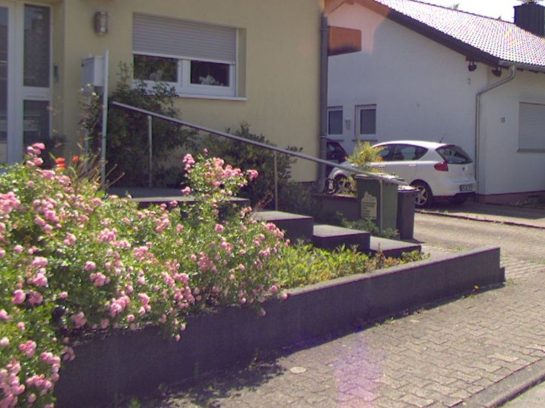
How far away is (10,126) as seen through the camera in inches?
299

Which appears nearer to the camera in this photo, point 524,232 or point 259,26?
point 259,26

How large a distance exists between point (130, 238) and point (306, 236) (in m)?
1.95

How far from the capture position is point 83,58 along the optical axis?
7623 millimetres

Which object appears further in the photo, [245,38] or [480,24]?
[480,24]

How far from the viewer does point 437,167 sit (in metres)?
15.4

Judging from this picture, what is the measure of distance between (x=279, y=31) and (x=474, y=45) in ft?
28.0

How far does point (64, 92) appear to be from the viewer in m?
7.62

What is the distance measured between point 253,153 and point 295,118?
1.62 m

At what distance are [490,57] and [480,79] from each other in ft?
3.61

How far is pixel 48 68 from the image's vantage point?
25.8ft

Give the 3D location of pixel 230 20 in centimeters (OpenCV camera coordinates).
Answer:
(-56, -240, 887)

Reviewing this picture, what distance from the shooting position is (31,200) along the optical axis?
3.98 m

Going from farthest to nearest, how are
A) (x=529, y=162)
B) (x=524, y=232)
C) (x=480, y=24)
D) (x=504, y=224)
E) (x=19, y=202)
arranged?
(x=480, y=24)
(x=529, y=162)
(x=504, y=224)
(x=524, y=232)
(x=19, y=202)

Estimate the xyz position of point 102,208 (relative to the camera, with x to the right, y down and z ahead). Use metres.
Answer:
(-1.28, 0.03, 5.10)

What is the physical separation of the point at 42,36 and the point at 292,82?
351 cm

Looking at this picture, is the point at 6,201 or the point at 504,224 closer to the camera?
the point at 6,201

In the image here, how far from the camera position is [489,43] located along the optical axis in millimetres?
17109

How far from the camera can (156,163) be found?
834 cm

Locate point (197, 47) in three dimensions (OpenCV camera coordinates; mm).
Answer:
(-994, -2034, 8812)

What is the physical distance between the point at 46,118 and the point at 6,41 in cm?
95

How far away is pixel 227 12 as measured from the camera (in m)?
8.82

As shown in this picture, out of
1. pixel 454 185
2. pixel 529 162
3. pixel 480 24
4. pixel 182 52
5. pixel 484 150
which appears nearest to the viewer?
pixel 182 52
